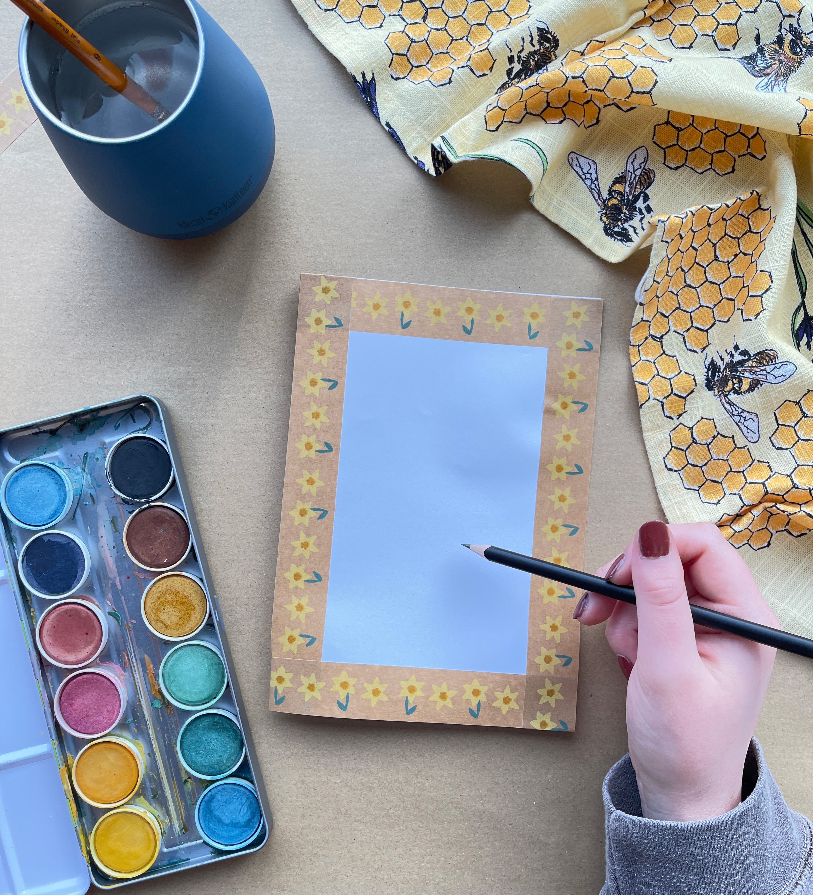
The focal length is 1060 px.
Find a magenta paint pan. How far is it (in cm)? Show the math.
Location: (71, 633)
Edges: (39, 653), (103, 613)
Span in the image = √((103 − 39)² + (653 − 613)²) = 75 px
Actual span ≈ 3.0 cm
Distance from the camera = focal length × actual span / span in the image = 1060 × 3.0 / 75 = 42.4 cm
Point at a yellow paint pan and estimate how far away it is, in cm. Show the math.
Location: (108, 771)
Edges: (80, 797), (137, 746)
Span in the image = √((137 − 80)² + (797 − 746)²) = 76 px
Actual span ≈ 3.0 cm
Distance from the camera = focal length × actual span / span in the image = 1060 × 3.0 / 76 = 41.8 cm
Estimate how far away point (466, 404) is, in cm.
43.2
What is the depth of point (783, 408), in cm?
41.7
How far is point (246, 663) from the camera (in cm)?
42.8
